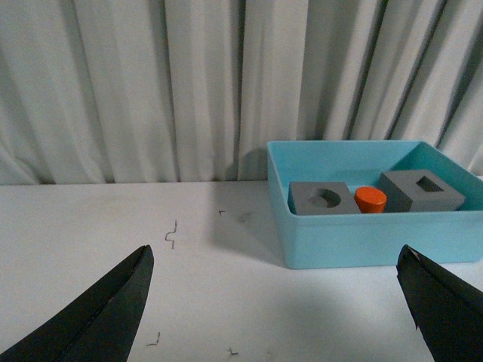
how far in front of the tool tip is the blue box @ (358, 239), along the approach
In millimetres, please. That'd be 231 millimetres.
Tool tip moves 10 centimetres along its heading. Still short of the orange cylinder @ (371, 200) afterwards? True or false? true
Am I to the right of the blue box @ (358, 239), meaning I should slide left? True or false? false
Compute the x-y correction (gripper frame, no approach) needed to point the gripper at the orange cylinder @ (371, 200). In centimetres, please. It's 19.2 centimetres right and 18.1 centimetres down in the gripper's frame.
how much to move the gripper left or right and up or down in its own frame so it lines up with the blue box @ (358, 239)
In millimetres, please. In the tool frame, pointing the fingers straight at the blue box @ (358, 239) calls for a shift of 146 millimetres right and 192 millimetres down.
